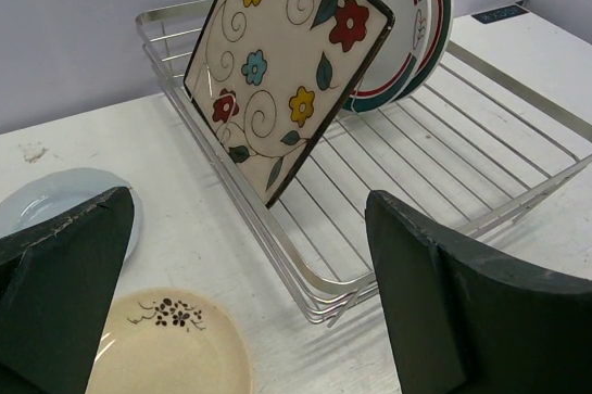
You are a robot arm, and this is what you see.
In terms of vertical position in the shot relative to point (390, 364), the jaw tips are further up.
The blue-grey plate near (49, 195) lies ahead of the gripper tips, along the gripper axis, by 157 mm.
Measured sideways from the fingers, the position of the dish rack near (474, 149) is 259 mm to the right.
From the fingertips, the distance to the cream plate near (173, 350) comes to 247 mm.
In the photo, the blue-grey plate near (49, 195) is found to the left of the gripper.
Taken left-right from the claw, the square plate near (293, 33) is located 31 mm to the right.
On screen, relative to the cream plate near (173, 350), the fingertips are higher.
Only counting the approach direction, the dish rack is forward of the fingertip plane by 245 mm.
